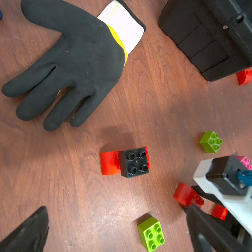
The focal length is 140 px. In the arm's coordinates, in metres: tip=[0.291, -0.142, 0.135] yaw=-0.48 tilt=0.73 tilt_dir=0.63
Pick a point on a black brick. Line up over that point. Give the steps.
Black brick: pixel (135, 162)
Spot straight below the gripper: (87, 180)
Error right in the picture ≈ 0.049 m
Error up in the picture ≈ 0.027 m
Picture right, in the arm's axes = (cos(yaw), sin(yaw)) = (cos(-0.48), sin(-0.48)) = (0.887, -0.462)
Picture up, in the arm's axes = (-sin(yaw), cos(yaw)) = (0.462, 0.887)
Move = error right * picture right + error up * picture up = 0.049 * (0.887, -0.462) + 0.027 * (0.462, 0.887) = (0.056, 0.001) m
New position = tip + move = (0.291, -0.142) + (0.056, 0.001) = (0.347, -0.141) m
Distance to move = sqrt(0.056^2 + 0.001^2) = 0.056 m
Lined up before the move (within 0.02 m)? 0.056 >= 0.02, so no
